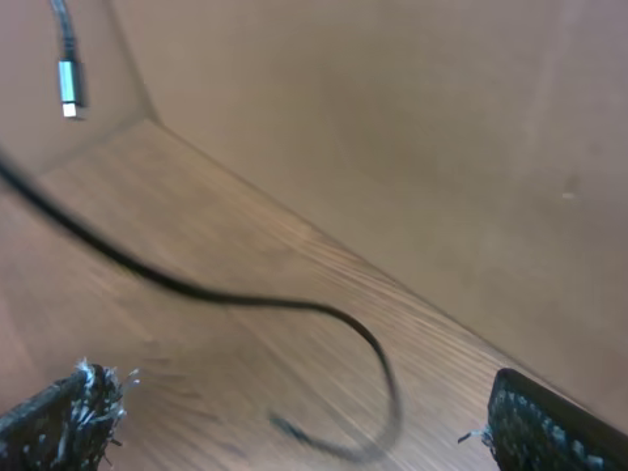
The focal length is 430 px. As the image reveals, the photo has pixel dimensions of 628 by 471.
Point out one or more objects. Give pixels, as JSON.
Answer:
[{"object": "blurred thin cable", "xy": [220, 300]}]

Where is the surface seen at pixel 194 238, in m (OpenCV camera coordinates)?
(-0.176, 0.005, 0.622)

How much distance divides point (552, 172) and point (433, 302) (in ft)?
0.778

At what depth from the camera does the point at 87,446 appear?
84 mm

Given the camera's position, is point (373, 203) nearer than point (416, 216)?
No

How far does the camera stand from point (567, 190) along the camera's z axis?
29.5 centimetres

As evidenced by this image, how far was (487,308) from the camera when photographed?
0.434 metres

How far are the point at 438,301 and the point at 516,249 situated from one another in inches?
5.77

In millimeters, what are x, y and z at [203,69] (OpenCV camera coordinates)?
(-152, -227, 578)

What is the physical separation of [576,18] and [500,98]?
0.217ft

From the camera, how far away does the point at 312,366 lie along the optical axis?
0.469 meters

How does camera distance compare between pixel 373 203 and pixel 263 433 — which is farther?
pixel 373 203

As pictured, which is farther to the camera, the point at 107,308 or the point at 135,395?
the point at 107,308

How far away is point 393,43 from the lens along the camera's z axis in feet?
1.073

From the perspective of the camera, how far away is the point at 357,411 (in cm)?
43.2

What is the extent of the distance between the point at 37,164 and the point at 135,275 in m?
0.384

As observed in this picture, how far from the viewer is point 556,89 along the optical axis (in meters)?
0.260

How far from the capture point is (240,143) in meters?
0.628
